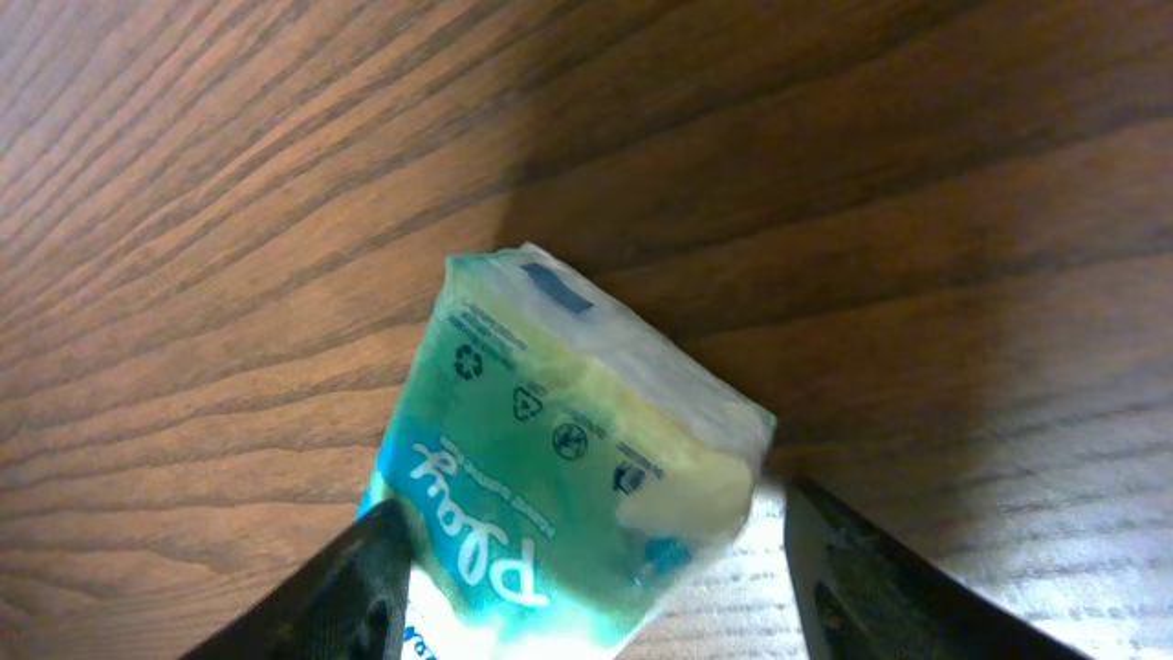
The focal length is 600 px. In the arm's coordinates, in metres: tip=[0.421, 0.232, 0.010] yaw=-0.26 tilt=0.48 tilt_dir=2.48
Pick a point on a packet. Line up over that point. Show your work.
Packet: pixel (572, 451)
Going straight down, the gripper lands at: (580, 545)
Error right in the image ≈ 0.005 m
Error up in the image ≈ 0.023 m
Image right, in the arm's axes = (cos(yaw), sin(yaw)) = (cos(-0.26), sin(-0.26)) = (0.966, -0.257)
Image up, in the arm's axes = (-sin(yaw), cos(yaw)) = (0.257, 0.966)
Move = error right × image right + error up × image up = 0.005 × (0.966, -0.257) + 0.023 × (0.257, 0.966) = (0.011, 0.021) m
Target = tip + move = (0.421, 0.232) + (0.011, 0.021) = (0.432, 0.253) m
Distance to move = √(0.011² + 0.021²) = 0.024 m
Lined up to begin with (within 0.02 m)? 0.024 ≥ 0.02, so no
